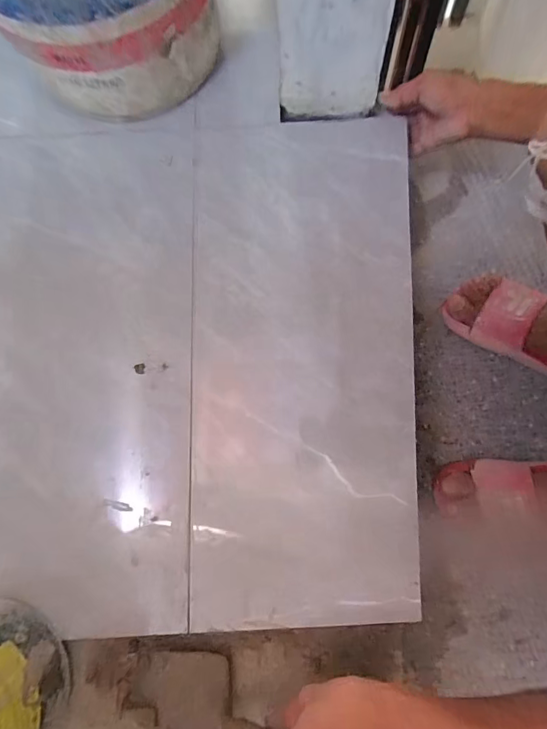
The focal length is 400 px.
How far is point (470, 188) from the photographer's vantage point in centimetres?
60.9

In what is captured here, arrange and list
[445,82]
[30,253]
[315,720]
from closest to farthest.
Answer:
[315,720]
[445,82]
[30,253]

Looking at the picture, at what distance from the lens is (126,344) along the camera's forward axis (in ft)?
1.564

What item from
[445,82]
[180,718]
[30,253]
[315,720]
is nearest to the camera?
[315,720]

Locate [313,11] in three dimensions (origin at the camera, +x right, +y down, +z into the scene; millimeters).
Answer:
(42, -366, 410)

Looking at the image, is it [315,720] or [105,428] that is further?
[105,428]

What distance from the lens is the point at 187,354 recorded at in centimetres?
46.9

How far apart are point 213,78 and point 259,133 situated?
98 mm

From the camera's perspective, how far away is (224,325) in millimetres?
472

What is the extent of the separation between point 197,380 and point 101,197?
277mm

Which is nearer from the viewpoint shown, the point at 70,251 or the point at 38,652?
the point at 38,652

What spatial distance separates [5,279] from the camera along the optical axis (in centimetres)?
50.4

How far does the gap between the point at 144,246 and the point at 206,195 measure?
103 mm

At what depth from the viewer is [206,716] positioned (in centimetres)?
37.7

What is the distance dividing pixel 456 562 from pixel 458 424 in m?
0.180

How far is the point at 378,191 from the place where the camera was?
0.496 meters

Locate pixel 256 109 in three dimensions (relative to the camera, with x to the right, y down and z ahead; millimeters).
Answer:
(-20, -335, 526)

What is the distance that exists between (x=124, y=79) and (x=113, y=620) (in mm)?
598

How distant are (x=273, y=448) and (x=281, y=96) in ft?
1.450

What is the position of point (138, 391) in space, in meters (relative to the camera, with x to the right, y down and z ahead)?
(-0.150, 0.030, 0.465)

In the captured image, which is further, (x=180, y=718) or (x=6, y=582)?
(x=6, y=582)

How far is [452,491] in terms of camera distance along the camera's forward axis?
1.623ft

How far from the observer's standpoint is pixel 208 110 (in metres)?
0.530
